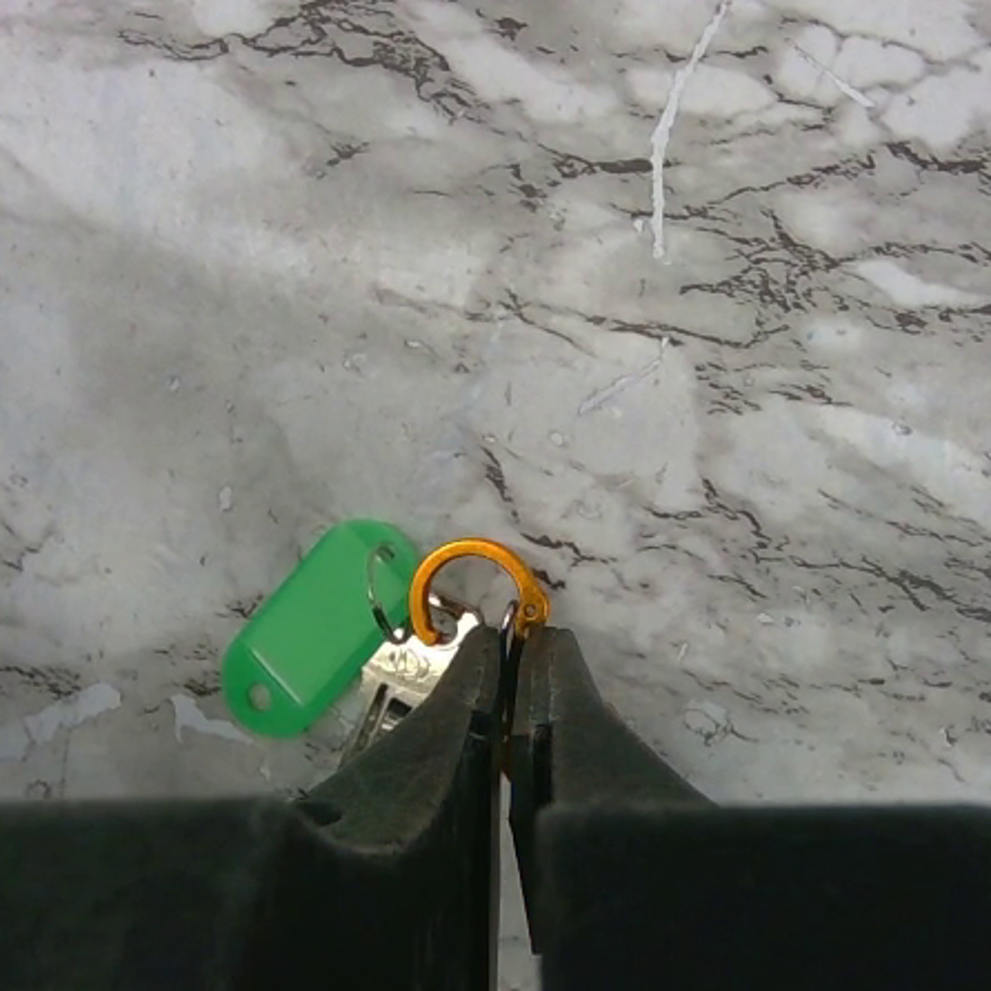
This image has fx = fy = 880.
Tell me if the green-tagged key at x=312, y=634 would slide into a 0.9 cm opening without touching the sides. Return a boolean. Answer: false
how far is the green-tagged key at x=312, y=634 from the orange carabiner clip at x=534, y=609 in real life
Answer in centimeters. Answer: 4.2 cm
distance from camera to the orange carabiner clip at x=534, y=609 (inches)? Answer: 6.3 in
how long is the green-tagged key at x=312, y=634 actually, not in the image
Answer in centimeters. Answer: 4.9 cm
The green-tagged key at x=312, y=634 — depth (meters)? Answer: 0.164 m
